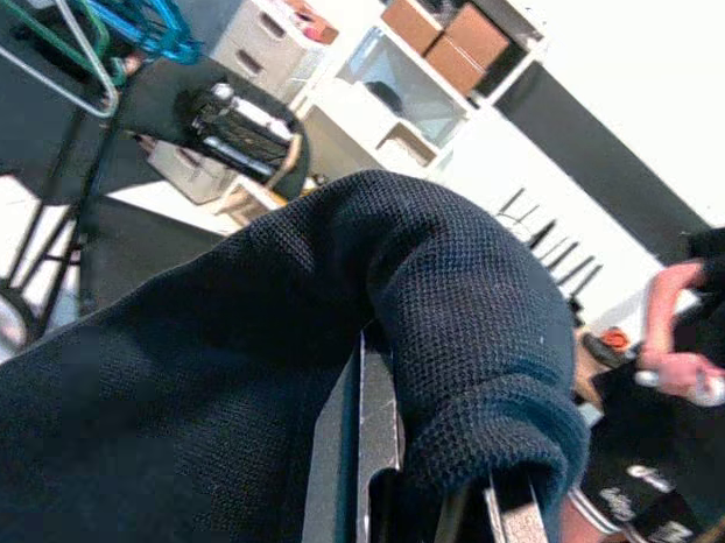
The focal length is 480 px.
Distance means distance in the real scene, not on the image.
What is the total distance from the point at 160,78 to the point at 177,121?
8.0cm

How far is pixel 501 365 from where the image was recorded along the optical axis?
0.222ft

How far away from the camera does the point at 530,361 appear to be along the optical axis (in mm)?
70

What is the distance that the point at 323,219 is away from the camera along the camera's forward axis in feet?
0.335

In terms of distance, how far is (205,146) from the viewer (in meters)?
0.913

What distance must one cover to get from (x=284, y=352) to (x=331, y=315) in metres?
0.015

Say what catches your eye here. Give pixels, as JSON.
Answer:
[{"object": "knit", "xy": [370, 314]}]

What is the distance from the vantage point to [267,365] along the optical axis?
0.368 feet

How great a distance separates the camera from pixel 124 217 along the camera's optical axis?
3.020 feet

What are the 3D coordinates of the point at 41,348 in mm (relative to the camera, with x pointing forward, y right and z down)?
(131, -90, 22)

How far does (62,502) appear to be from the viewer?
0.375 ft

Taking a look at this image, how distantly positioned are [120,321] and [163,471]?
0.039 meters

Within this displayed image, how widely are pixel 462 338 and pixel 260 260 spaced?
0.054 m

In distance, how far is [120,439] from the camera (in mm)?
114

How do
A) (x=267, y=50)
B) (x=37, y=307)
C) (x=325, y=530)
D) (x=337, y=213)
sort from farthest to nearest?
1. (x=267, y=50)
2. (x=37, y=307)
3. (x=337, y=213)
4. (x=325, y=530)

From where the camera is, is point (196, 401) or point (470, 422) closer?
point (470, 422)

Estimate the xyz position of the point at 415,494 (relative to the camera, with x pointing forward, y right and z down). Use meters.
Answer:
(0.061, 0.007, 0.029)

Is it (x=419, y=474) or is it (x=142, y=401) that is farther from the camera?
(x=142, y=401)
